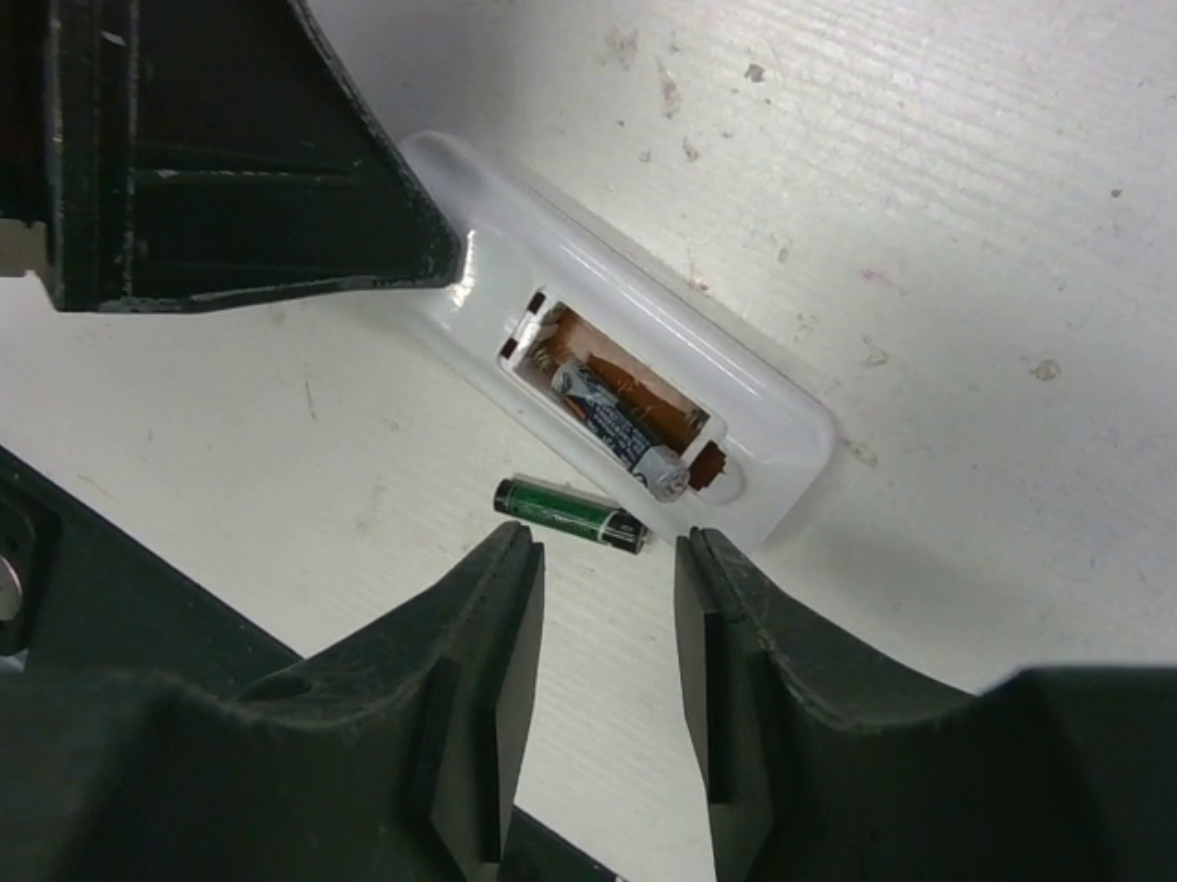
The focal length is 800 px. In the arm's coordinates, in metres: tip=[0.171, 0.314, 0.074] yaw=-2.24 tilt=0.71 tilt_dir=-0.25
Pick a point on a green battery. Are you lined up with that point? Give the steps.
Green battery: at (534, 504)
Spot straight below the gripper: (680, 466)
Offset right in the image ≈ -0.042 m
Offset up in the image ≈ -0.016 m
Image right, in the arm's axes = (cos(yaw), sin(yaw)) = (cos(-2.24), sin(-2.24)) = (-0.620, -0.784)
Image up, in the arm's axes = (-sin(yaw), cos(yaw)) = (0.784, -0.620)
Move = offset right × image right + offset up × image up = -0.042 × (-0.620, -0.784) + (-0.016) × (0.784, -0.620) = (0.013, 0.043) m
New position = tip + move = (0.171, 0.314) + (0.013, 0.043) = (0.184, 0.357) m
Length of the move = √(0.013² + 0.043²) = 0.045 m
Lined up (within 0.02 m)? 0.045 ≥ 0.02, so no
